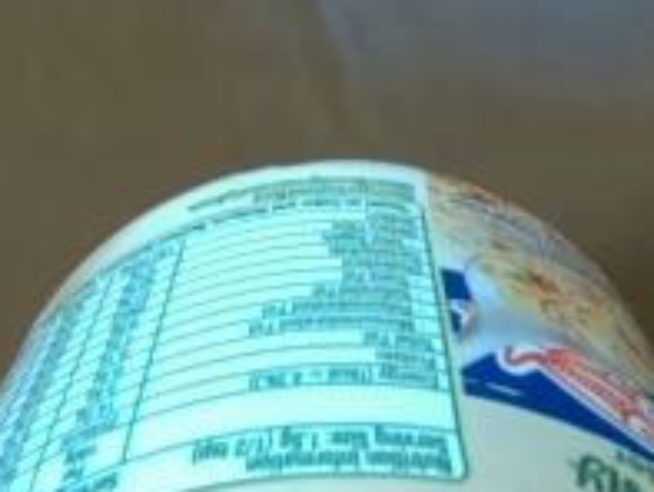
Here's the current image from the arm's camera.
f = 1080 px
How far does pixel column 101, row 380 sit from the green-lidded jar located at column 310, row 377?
1.7 centimeters.
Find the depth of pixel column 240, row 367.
7.5 centimeters.
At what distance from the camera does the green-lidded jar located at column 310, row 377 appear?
7.3 centimeters.
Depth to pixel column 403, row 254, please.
8.6 centimeters.
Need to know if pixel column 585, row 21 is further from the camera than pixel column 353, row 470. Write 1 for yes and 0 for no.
1
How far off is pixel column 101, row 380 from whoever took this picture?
8.0 centimeters.
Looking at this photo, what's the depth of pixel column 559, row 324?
8.5 centimeters.
